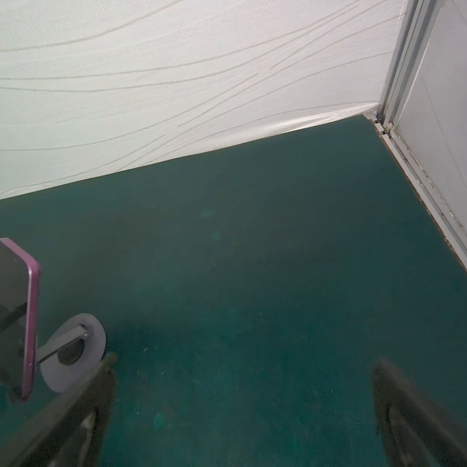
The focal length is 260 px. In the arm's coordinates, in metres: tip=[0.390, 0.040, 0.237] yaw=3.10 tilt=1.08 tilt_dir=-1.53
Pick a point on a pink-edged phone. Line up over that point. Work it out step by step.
Pink-edged phone: pixel (16, 315)
Going straight down, the gripper lands at: (273, 403)
Offset right in the image: about -0.238 m
Offset up in the image: about 0.067 m
Image right, in the arm's axes = (cos(yaw), sin(yaw)) = (cos(3.10), sin(3.10)) = (-0.999, 0.042)
Image up, in the arm's axes = (-sin(yaw), cos(yaw)) = (-0.042, -0.999)
Move = offset right * image right + offset up * image up = -0.238 * (-0.999, 0.042) + 0.067 * (-0.042, -0.999) = (0.235, -0.077) m
Target = tip + move = (0.390, 0.040) + (0.235, -0.077) = (0.625, -0.037) m
Distance to move = sqrt(0.235^2 + (-0.077)^2) = 0.247 m
Lined up to begin with (within 0.02 m)? 0.247 >= 0.02, so no
